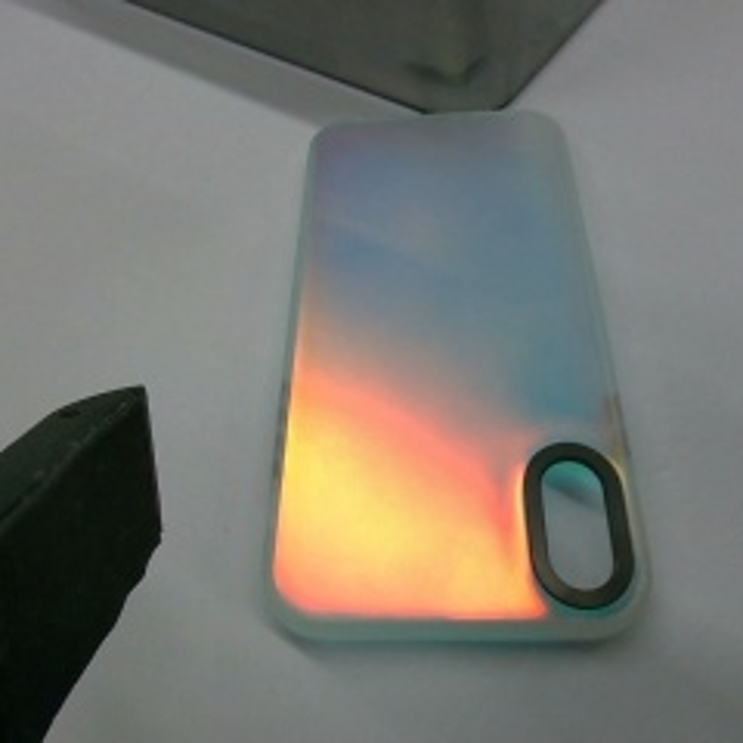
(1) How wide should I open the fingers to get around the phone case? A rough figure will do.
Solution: About 78 mm
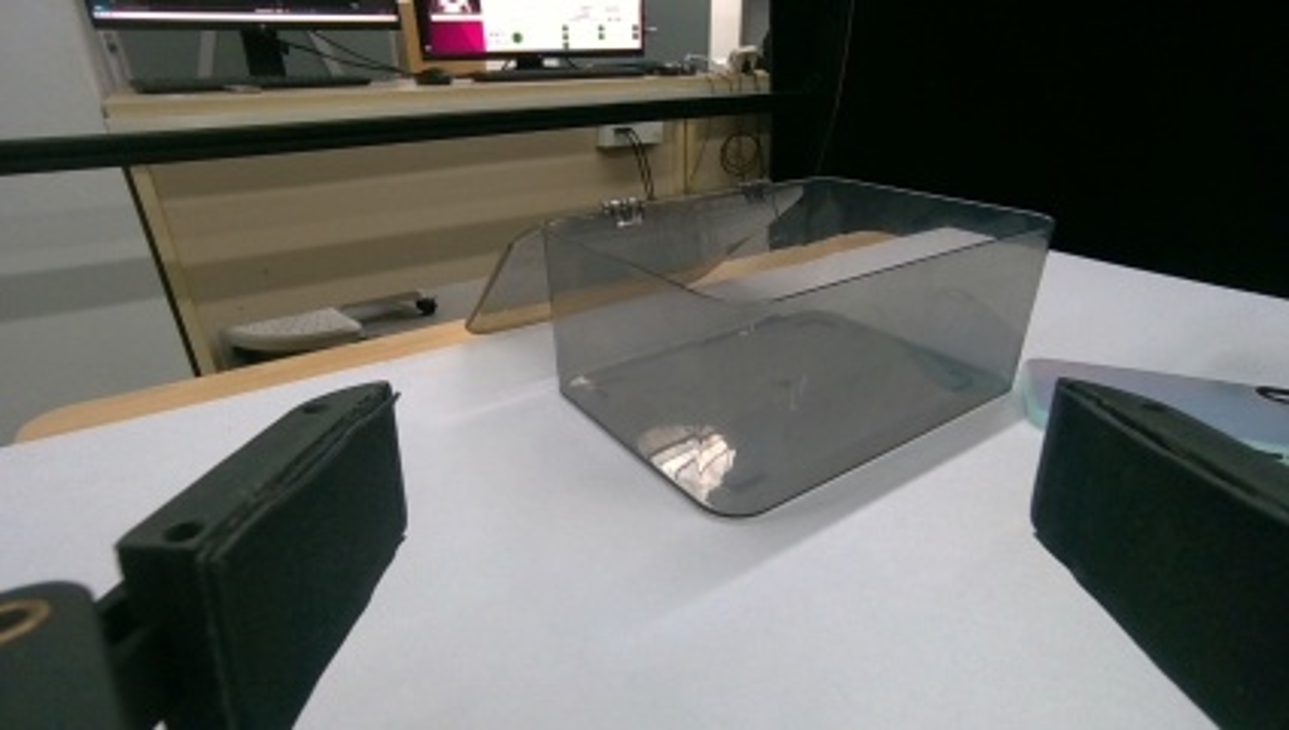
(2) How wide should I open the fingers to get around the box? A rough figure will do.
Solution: About 253 mm
